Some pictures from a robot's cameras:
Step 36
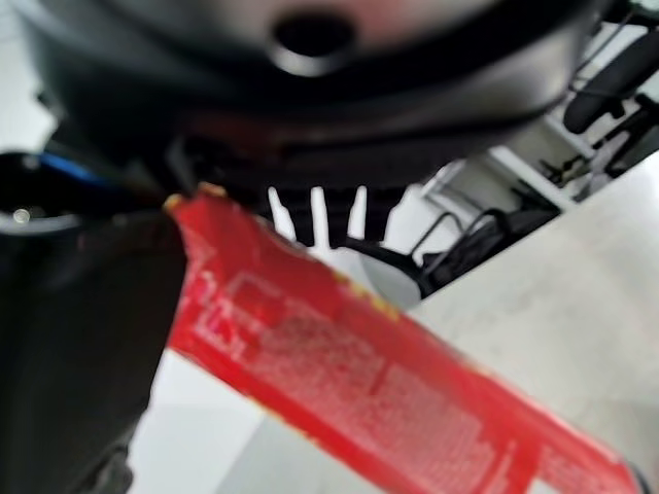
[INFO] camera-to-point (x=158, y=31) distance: 0.042 metres
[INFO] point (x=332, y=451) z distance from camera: 0.097 metres
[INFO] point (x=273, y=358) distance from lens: 0.095 metres
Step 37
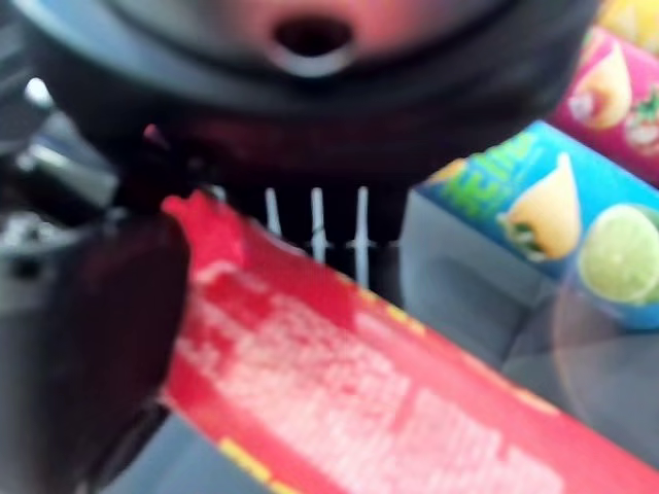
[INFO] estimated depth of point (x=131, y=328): 0.068 metres
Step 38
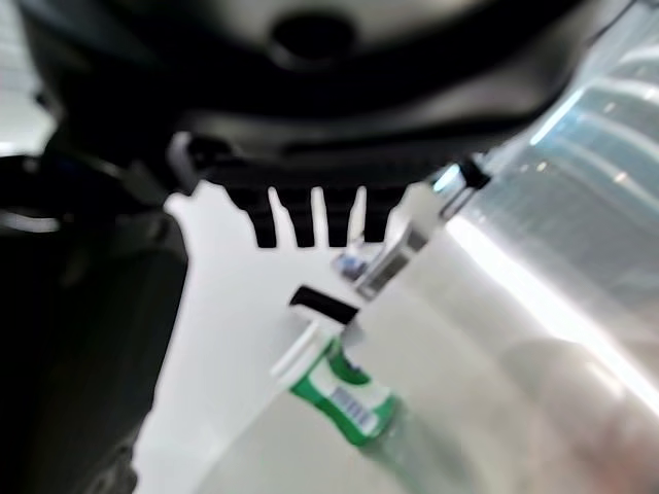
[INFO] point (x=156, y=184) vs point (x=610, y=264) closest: point (x=156, y=184)
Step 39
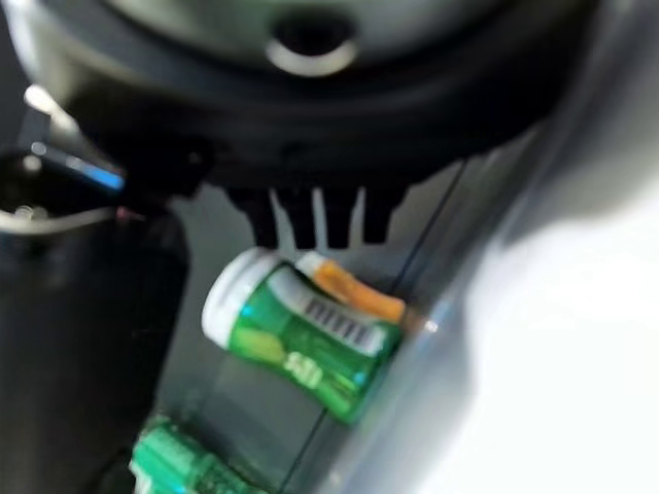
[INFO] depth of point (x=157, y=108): 0.048 metres
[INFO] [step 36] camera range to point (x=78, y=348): 0.057 metres
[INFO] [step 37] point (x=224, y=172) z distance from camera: 0.070 metres
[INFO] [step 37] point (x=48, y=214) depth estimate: 0.064 metres
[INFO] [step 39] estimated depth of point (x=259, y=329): 0.136 metres
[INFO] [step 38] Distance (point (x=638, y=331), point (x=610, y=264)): 0.045 metres
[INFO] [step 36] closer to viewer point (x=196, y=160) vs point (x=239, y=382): point (x=196, y=160)
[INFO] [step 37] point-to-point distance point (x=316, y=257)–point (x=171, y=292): 0.053 metres
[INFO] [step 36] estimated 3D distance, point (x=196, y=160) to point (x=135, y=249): 0.021 metres
